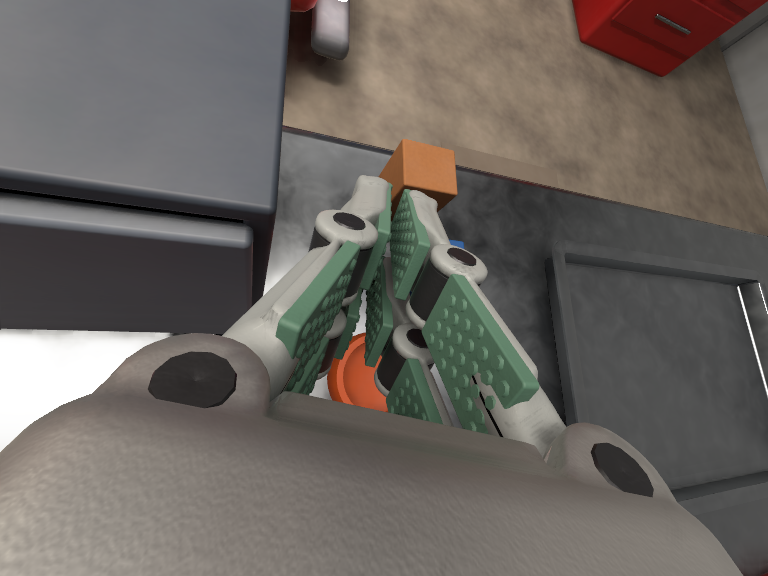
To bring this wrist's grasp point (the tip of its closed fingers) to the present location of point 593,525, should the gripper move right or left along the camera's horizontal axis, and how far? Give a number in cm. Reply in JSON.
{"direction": "right", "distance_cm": 2.5}

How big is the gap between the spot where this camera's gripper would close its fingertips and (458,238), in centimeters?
47.9

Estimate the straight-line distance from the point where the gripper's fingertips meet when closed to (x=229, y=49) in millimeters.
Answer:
104

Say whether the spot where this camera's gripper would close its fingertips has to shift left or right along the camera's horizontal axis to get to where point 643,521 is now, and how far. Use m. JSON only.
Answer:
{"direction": "right", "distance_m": 0.032}

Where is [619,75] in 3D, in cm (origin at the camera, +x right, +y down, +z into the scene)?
(181.0, -163.3, 263.8)

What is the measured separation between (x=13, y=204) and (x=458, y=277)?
14.4 centimetres

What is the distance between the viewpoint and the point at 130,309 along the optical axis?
9.93 inches

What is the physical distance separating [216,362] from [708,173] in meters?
3.907

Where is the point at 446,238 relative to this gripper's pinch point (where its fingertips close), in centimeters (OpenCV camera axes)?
(2.1, -0.5, -2.7)

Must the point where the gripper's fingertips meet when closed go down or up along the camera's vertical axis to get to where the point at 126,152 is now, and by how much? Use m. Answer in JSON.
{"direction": "up", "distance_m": 0.035}

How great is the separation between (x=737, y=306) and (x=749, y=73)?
4111mm

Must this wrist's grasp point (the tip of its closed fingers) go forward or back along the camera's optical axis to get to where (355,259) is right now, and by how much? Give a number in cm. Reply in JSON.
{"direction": "back", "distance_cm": 5.0}

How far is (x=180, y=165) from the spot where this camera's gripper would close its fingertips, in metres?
0.076

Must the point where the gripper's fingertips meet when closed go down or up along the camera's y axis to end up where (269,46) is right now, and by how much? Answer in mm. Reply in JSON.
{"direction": "up", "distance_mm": 91}

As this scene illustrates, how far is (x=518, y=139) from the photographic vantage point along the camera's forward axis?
205.1cm

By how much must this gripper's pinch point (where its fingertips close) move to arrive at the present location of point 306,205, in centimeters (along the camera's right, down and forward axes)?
(-11.0, -11.0, 37.1)

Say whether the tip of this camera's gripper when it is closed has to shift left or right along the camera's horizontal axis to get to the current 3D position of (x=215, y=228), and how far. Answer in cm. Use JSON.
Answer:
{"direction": "left", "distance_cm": 6.3}

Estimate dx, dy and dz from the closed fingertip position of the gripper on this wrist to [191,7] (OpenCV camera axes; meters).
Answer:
(-0.073, -0.100, 0.006)

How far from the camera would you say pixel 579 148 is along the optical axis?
2242mm

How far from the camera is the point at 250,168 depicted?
12.8cm
